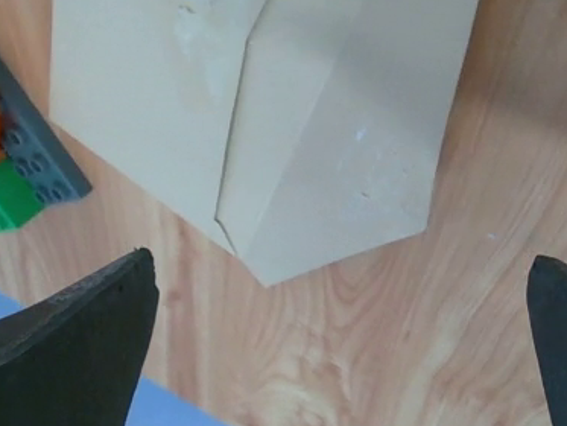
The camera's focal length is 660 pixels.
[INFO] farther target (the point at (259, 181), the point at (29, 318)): point at (259, 181)
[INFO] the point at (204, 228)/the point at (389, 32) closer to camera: point at (389, 32)
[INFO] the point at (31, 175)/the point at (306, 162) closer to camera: point at (306, 162)
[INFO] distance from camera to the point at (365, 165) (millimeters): 226
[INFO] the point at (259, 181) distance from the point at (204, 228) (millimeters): 50
